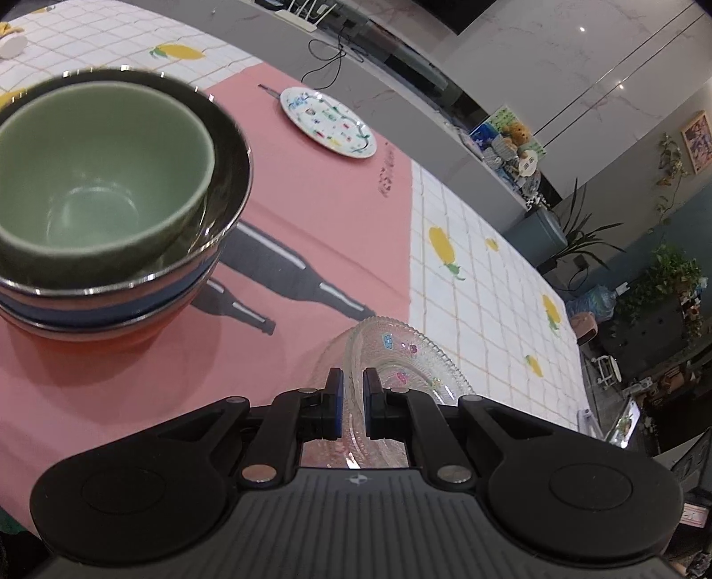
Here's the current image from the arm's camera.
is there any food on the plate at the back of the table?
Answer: no, it's empty
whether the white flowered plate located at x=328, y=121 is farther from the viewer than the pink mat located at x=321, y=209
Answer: Yes
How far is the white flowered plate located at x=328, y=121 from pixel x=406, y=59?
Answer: 127.7 centimetres
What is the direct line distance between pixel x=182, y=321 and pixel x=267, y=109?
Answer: 27.3 centimetres
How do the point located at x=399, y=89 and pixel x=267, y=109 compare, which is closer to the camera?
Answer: Pixel x=267, y=109
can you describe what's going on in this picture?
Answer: a black two-fingered gripper is reaching over a table, with a clear glass dish by its fingertips. a stack of bowls sits on the left and a small patterned plate lies further back, on a pink cover with dark bottle shapes over a white cloth with yellow fruit prints. there are plants and other household things in the background.
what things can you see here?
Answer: stacked bowls, a patterned plate, a clear glass dish, a pink table cover, a fruit-print cloth, plants, a black gripper
